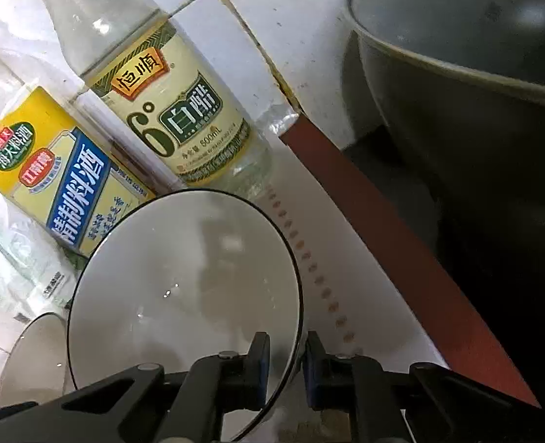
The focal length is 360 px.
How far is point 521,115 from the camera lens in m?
0.076

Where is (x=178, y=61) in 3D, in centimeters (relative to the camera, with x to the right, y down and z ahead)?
(-5.5, -9.6, 19.6)

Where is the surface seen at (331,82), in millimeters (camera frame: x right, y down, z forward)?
(49, -119, 291)

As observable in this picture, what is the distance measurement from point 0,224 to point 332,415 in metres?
0.289

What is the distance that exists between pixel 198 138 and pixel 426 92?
0.150 metres

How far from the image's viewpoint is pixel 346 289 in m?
0.181

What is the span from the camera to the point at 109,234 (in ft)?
0.539

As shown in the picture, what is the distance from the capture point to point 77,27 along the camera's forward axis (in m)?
0.173

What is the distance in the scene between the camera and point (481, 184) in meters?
0.115

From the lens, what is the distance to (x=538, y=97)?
6.7 centimetres

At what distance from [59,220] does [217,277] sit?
5.40 inches

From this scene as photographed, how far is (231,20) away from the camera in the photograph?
0.240 meters

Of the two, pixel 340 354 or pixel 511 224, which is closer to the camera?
pixel 511 224

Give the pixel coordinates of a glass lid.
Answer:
(509,3)

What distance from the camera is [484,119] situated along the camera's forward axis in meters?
0.090

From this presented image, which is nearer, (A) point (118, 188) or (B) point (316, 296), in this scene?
(B) point (316, 296)

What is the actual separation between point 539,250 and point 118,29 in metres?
0.233

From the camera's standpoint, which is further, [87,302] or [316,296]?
[316,296]
